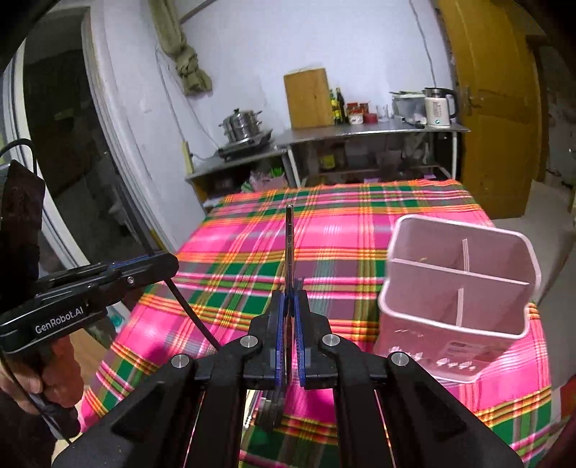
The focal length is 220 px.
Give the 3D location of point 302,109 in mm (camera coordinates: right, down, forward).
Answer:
(116, -928, 1359)

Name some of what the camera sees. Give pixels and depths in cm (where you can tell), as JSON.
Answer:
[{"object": "thin dark chopstick", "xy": [289, 245]}, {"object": "utensil holder", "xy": [457, 284], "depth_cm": 14.8}]

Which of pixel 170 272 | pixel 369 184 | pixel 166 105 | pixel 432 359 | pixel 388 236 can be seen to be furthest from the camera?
pixel 166 105

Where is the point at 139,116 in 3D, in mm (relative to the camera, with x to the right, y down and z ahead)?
(-883, -756, 955)

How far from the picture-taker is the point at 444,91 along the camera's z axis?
0.754 m

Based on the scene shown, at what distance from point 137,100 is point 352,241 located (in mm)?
1432

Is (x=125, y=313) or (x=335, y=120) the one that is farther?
(x=335, y=120)

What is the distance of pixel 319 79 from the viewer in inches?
47.06

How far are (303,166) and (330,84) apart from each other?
648mm

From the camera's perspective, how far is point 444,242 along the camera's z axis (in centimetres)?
18.1

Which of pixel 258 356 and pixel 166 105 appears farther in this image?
pixel 166 105

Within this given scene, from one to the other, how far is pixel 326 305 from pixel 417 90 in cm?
165.0

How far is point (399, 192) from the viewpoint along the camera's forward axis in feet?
1.615

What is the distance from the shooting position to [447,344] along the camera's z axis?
0.136 meters

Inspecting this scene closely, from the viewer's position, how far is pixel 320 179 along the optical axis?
62.32 inches

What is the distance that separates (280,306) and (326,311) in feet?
0.688

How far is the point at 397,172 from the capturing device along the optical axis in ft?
4.095

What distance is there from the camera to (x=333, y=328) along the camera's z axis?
0.270 meters
